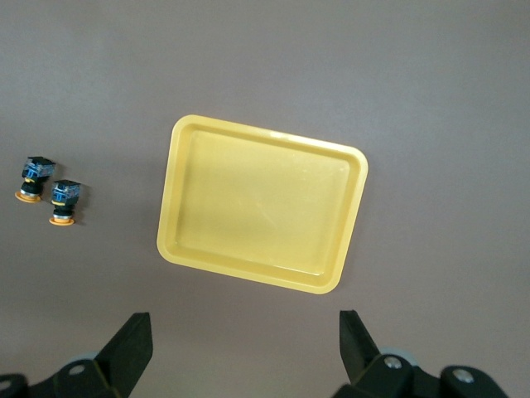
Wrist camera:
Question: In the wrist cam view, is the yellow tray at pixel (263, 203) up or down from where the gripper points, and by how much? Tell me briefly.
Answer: Estimate: 6 mm up.

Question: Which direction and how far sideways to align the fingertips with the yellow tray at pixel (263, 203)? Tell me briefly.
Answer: About 9 mm right, I think.

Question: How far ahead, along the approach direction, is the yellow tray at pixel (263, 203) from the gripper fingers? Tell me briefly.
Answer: 415 mm from the fingertips.

